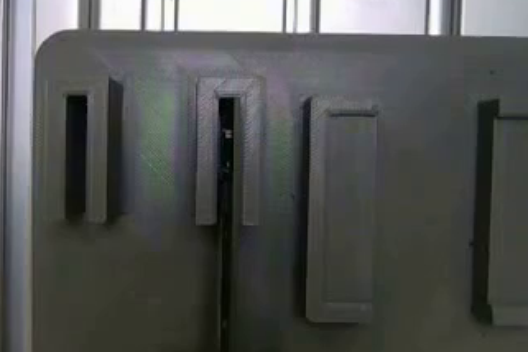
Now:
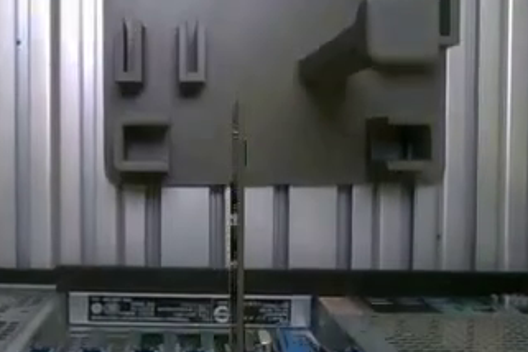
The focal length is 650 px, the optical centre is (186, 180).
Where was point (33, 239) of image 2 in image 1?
out of view
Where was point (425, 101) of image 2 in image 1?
out of view
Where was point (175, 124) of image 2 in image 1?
out of view
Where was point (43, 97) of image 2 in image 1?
out of view
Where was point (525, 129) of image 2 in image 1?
out of view
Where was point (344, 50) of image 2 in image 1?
out of view
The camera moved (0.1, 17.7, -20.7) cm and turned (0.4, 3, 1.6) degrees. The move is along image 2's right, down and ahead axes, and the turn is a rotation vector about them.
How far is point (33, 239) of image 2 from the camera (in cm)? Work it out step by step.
In image 1: out of view, so can't triangulate
Depth by eye ≈ 39.5 cm
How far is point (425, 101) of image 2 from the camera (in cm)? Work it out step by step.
In image 1: out of view, so can't triangulate
Depth by eye ≈ 39.4 cm
